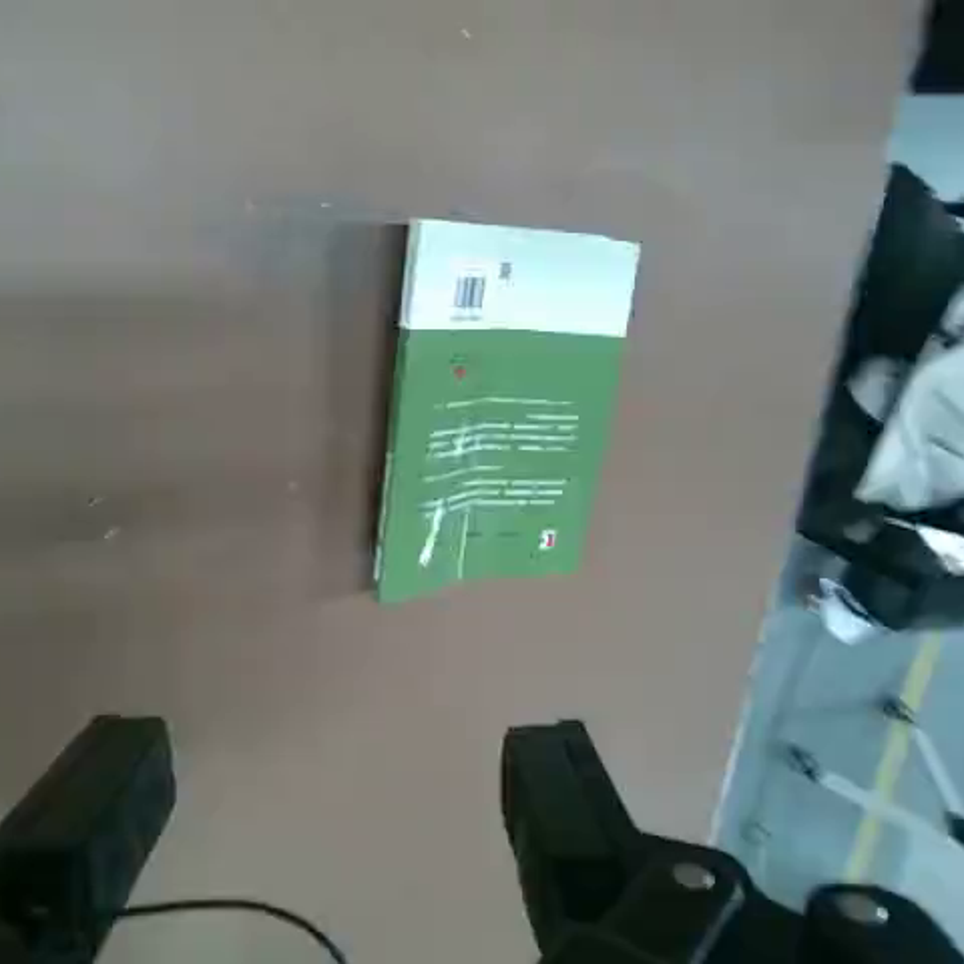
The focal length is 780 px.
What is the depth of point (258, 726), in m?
0.527
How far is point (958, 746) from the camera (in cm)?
266.6
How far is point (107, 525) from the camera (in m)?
0.438
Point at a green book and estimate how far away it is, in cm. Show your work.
Pixel: (513, 312)
Edges: (489, 578), (524, 230)
Size in the image = √((524 - 489)² + (578 - 230)²) = 350 px
True size ≈ 23.5 cm
Depth = focal length × true size / size in the image = 780 × 23.5 / 350 = 52.4 cm
